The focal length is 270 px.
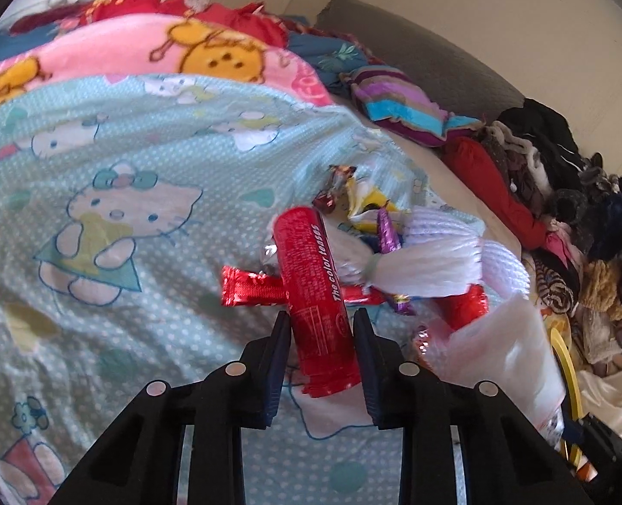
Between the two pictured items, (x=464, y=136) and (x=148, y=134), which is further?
(x=464, y=136)

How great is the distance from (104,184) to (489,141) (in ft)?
3.365

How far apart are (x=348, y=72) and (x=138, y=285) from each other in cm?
86.5

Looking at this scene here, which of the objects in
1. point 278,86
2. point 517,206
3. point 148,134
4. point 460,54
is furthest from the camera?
point 460,54

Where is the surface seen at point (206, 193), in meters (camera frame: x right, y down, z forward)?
(-0.080, -0.045, 0.189)

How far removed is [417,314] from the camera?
0.207 meters

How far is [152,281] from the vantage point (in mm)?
128

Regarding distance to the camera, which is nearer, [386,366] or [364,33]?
[386,366]

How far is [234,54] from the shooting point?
0.326 m

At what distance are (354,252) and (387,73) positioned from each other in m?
0.745

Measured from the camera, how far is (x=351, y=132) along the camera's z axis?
0.423m

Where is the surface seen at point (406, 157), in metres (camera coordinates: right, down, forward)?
(0.212, -0.213, 0.542)

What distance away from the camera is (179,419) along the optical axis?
6.3 centimetres

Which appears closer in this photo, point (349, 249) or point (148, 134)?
point (349, 249)

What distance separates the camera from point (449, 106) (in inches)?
47.89

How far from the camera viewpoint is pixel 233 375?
74mm

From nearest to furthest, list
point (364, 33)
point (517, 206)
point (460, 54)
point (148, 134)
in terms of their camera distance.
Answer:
point (148, 134) → point (517, 206) → point (460, 54) → point (364, 33)

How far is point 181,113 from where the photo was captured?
0.803 feet

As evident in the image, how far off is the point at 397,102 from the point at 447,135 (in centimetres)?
28.6

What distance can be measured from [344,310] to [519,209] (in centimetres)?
95.1

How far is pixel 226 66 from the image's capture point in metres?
0.334

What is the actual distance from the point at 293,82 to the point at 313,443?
0.527 metres

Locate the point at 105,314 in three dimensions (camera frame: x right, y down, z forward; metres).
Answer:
(-0.107, 0.031, 0.104)
